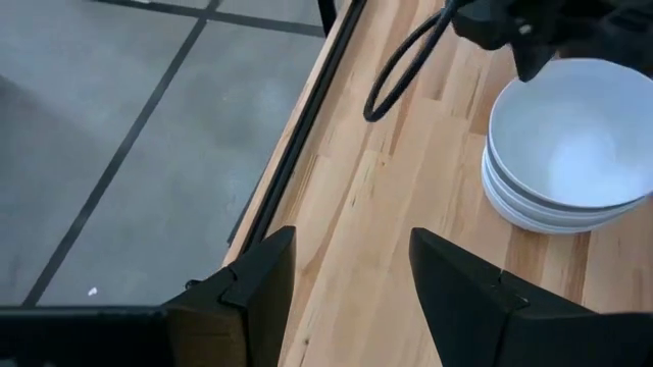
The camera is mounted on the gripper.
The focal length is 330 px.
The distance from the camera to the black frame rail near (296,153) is 52.9 centimeters.
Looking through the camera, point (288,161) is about 52.3 centimeters away.
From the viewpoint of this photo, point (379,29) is 60.4 centimeters away.
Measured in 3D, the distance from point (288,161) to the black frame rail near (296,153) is 1.9 centimeters.
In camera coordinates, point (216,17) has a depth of 206.4 centimeters.
